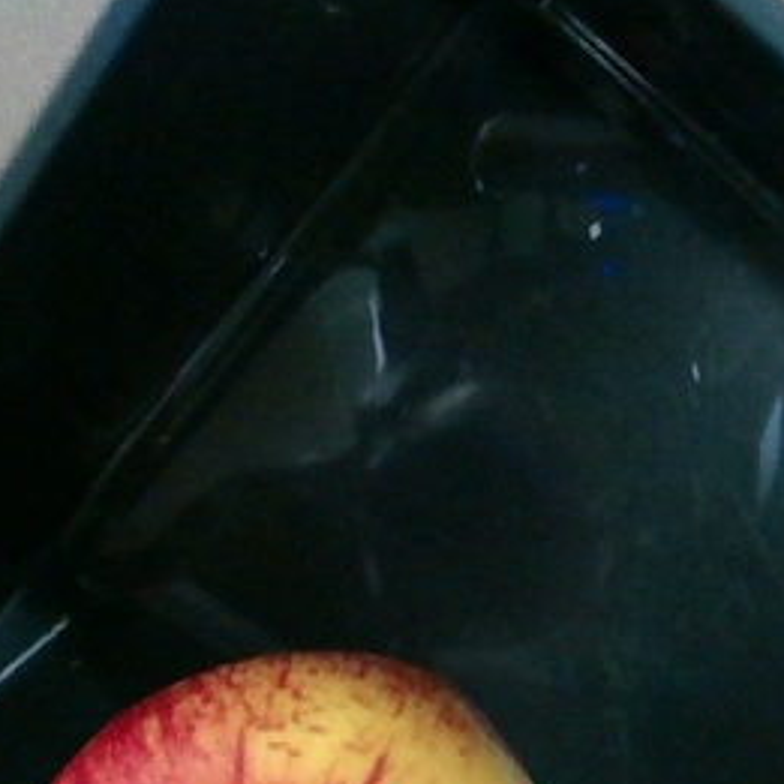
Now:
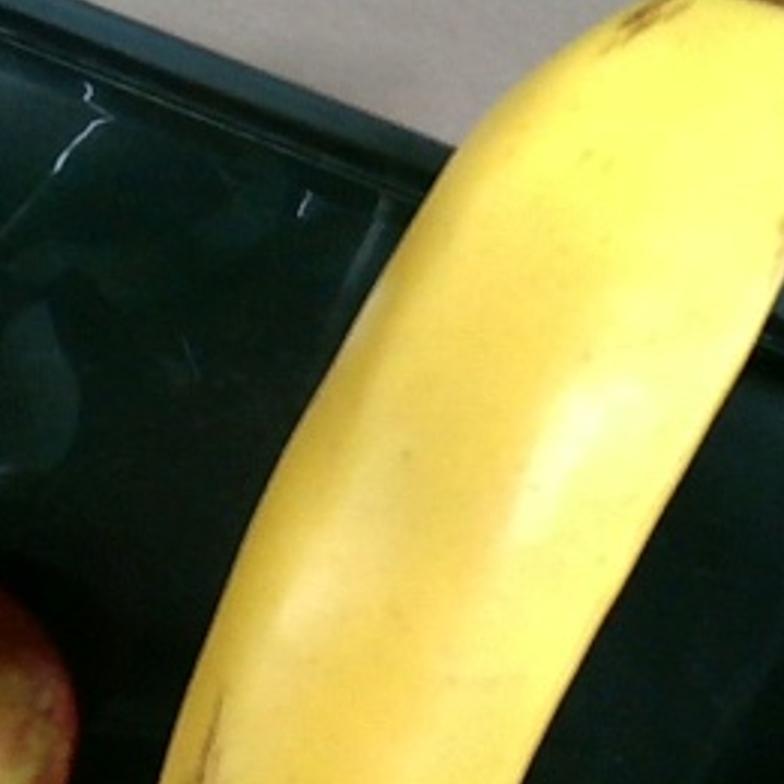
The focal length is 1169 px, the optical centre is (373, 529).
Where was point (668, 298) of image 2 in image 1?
out of view
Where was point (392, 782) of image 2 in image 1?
out of view
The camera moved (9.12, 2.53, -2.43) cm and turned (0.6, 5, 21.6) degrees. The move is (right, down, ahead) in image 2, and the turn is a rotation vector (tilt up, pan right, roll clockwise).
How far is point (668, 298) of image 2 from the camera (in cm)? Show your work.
Same point in image 1: out of view, so can't triangulate
Estimated depth ≈ 10.3 cm
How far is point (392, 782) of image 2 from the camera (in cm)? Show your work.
Same point in image 1: out of view, so can't triangulate
Estimated depth ≈ 11.4 cm
